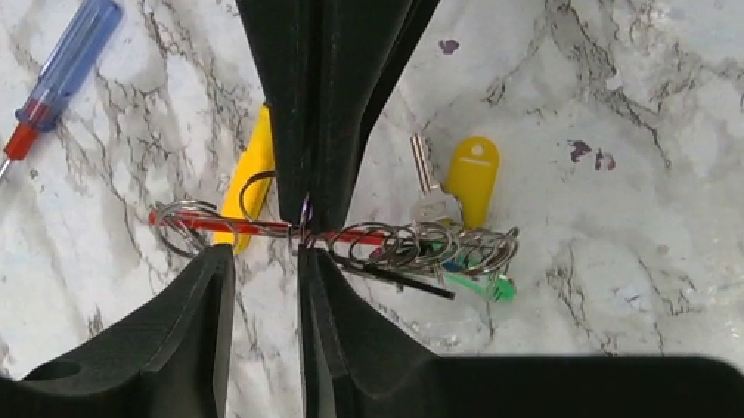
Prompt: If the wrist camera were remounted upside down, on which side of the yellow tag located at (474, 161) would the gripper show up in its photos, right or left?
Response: Right.

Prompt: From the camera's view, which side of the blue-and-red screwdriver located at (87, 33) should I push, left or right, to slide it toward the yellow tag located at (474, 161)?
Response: Left.

